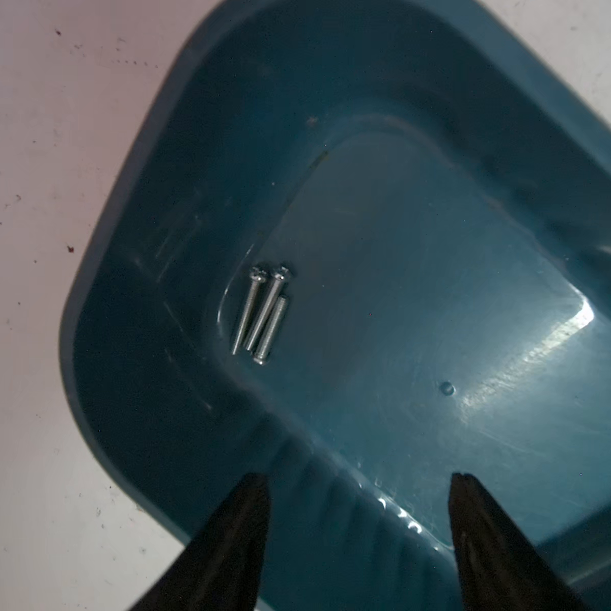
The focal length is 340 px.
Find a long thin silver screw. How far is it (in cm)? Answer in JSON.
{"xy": [258, 276], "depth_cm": 14.9}
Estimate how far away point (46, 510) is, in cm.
24.1
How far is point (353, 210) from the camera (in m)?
0.137
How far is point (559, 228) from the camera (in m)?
0.121
